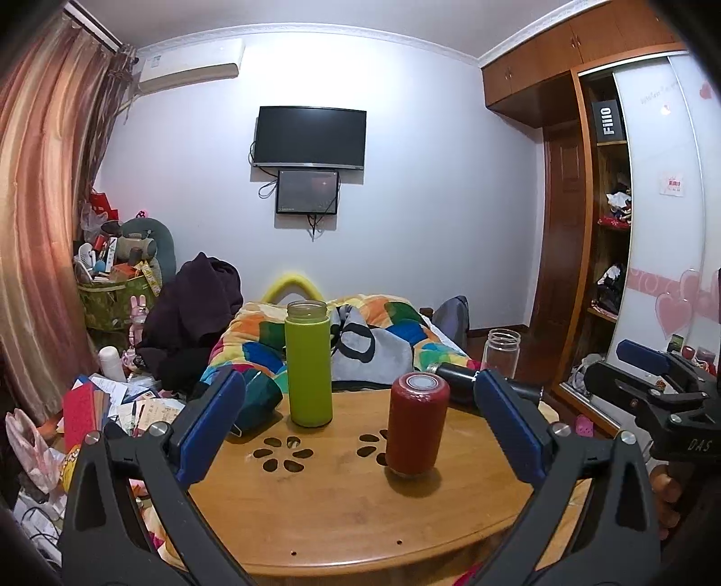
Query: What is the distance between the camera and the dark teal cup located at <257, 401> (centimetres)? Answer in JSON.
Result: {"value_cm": 34.0}
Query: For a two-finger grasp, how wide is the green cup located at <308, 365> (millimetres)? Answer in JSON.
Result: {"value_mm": 61}
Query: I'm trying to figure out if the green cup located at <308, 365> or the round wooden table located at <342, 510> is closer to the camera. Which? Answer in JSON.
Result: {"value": "round wooden table"}
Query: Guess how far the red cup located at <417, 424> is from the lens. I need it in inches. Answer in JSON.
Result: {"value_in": 9.6}
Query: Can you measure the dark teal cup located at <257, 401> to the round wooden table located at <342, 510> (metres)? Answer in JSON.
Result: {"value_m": 0.187}
